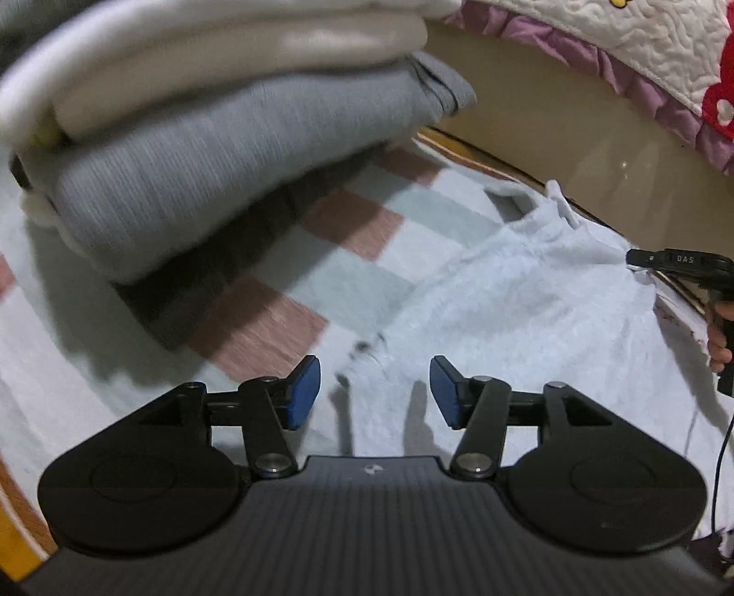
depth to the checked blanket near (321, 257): 257 mm
